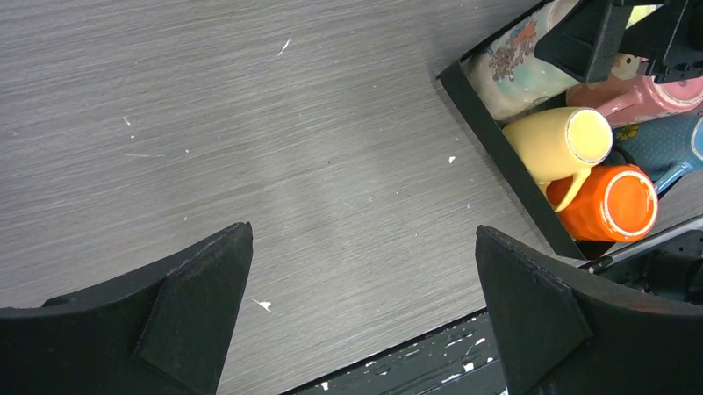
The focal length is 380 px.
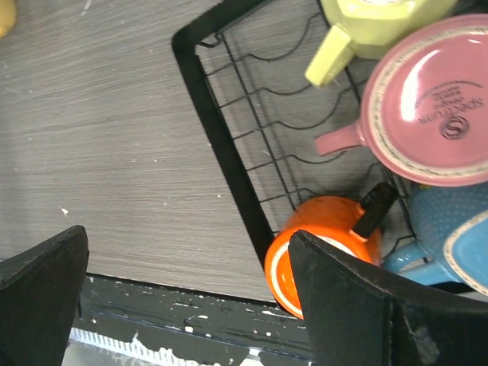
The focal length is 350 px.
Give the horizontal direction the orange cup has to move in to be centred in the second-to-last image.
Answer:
Left.
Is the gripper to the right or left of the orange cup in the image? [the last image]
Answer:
Left.
